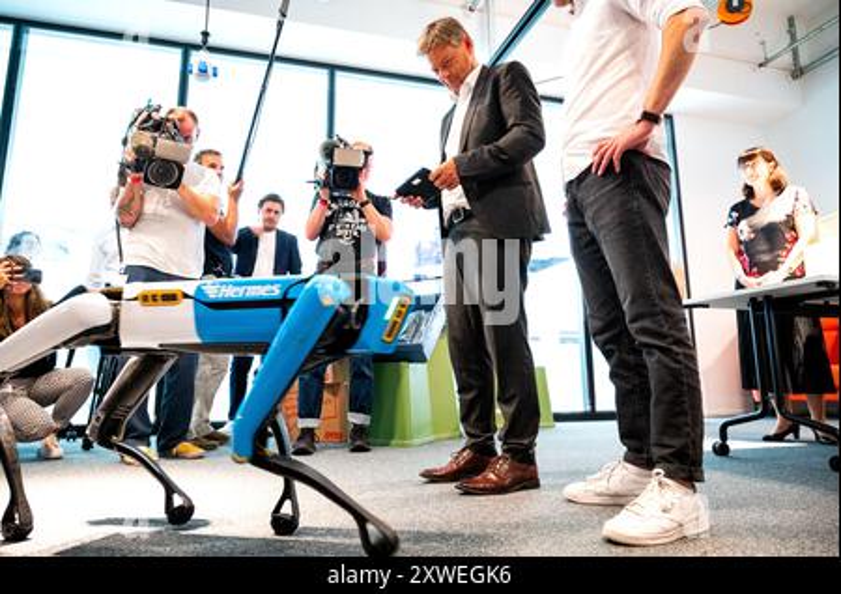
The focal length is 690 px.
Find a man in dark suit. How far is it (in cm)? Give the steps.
Pixel: (486, 258)
Opposite edges: (453, 19), (498, 494)
Apparent size = sqrt((498 - 453)^2 + (494 - 19)^2) = 477 px
True size ≈ 186.2 cm
Distance from the camera = focal length * true size / apparent size = 690 * 186.2 / 477 = 269.3 cm
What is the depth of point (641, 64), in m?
2.204
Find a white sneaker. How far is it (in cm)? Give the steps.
Pixel: (660, 514)
Opposite edges: (602, 531), (705, 503)
Apparent size = sqrt((705 - 602)^2 + (531 - 503)^2) = 107 px
True size ≈ 28.7 cm
Distance from the camera = focal length * true size / apparent size = 690 * 28.7 / 107 = 185.1 cm
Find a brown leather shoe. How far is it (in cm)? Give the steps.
Pixel: (501, 479)
Opposite edges: (456, 486), (537, 473)
Apparent size = sqrt((537 - 456)^2 + (486 - 473)^2) = 82 px
True size ≈ 29.7 cm
Distance from the camera = focal length * true size / apparent size = 690 * 29.7 / 82 = 249.9 cm
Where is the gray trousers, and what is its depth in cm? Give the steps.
Pixel: (638, 312)
Opposite edges: (612, 170), (671, 477)
Apparent size = sqrt((671 - 612)^2 + (477 - 170)^2) = 313 px
True size ≈ 92.8 cm
Distance from the camera = focal length * true size / apparent size = 690 * 92.8 / 313 = 204.6 cm
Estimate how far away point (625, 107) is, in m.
2.174
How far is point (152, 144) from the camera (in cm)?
226.9
